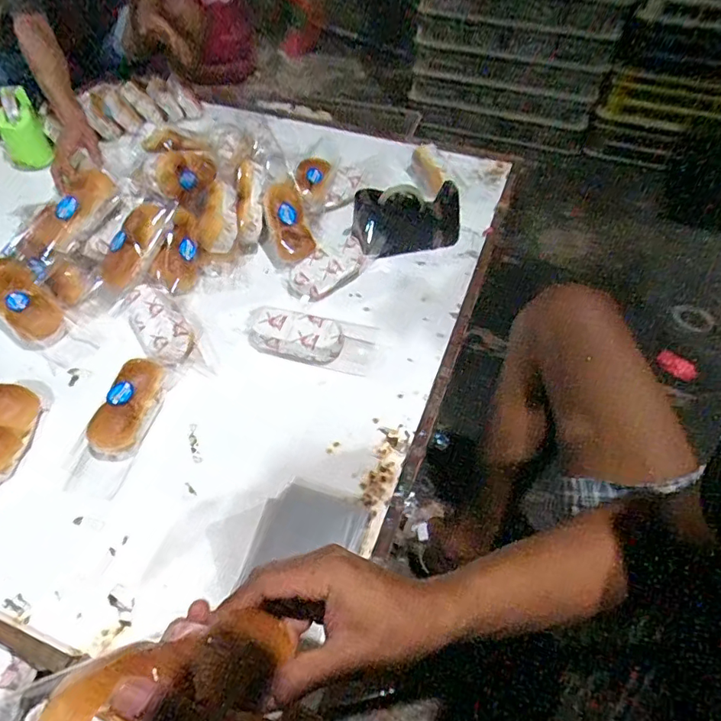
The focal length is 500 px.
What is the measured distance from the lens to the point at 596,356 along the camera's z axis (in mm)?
576

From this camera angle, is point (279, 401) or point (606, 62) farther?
point (279, 401)

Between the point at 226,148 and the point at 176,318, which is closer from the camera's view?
the point at 176,318

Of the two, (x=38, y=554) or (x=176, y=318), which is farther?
(x=176, y=318)

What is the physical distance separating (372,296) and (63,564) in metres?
0.583

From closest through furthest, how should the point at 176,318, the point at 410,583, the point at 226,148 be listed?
the point at 410,583 → the point at 176,318 → the point at 226,148

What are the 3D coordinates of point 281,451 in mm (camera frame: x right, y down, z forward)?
(-107, 124, 682)

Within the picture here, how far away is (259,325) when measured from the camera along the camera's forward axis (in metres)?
0.765

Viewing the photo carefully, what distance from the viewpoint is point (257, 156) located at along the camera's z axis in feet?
3.109

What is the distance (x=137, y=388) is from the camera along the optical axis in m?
0.692

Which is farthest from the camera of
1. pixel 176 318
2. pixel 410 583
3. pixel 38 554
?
pixel 176 318

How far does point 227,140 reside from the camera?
3.343 feet

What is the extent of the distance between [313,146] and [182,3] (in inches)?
40.99

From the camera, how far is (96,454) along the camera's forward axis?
0.670 metres

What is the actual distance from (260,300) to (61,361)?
0.320m

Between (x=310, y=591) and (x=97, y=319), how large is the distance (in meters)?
0.677

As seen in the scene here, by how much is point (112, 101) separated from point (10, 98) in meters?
0.216

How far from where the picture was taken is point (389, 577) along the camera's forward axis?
1.121 feet

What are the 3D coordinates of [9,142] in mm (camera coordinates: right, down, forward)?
(-742, -461, 1060)

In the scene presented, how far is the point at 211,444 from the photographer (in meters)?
0.692

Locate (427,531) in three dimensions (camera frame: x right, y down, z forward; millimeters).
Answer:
(84, 216, 632)

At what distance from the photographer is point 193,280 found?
0.866 m

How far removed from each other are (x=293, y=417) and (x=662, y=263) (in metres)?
0.484
